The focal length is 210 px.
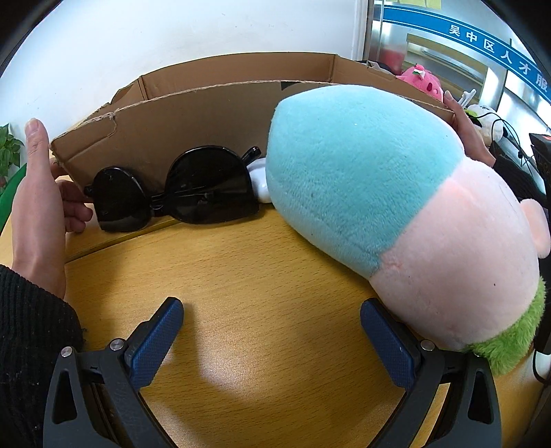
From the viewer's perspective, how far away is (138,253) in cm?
12.7

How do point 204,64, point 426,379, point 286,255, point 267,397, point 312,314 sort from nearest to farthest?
point 426,379 → point 267,397 → point 312,314 → point 286,255 → point 204,64

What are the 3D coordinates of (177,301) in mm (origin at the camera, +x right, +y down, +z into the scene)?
(-49, 33, 97)

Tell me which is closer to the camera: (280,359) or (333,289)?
(280,359)

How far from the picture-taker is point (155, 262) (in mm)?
124

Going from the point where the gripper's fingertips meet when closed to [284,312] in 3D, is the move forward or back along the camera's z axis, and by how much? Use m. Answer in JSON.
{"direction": "back", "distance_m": 0.023}

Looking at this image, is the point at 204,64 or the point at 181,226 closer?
the point at 181,226

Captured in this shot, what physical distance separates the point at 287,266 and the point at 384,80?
13.82 inches

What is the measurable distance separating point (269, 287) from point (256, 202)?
0.188 ft

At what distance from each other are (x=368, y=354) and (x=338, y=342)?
19 mm

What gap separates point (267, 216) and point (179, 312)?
86mm

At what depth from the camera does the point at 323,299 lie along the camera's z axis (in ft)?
0.368

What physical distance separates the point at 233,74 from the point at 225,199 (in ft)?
1.156

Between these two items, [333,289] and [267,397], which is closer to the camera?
[267,397]

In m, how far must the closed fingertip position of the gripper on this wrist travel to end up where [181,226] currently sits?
0.078

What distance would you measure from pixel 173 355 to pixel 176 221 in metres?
0.091

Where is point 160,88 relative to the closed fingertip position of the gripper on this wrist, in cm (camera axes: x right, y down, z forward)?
(-20.9, -31.4, 15.0)

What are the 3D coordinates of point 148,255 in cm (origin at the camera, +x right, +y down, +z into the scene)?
(-8.5, 1.2, 12.6)

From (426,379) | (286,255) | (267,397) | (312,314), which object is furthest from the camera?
(286,255)

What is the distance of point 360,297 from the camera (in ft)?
0.370

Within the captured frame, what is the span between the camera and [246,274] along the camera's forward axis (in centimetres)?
12.1

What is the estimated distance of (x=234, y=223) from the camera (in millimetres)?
143

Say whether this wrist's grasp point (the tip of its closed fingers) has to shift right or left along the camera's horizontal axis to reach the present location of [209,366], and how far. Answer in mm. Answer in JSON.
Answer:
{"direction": "left", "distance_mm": 32}

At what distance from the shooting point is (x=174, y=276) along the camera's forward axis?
0.119 meters

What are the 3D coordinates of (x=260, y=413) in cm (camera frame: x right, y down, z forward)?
(-0.6, 8.5, 7.6)

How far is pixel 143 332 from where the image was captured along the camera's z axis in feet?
0.228

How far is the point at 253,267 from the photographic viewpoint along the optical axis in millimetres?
124
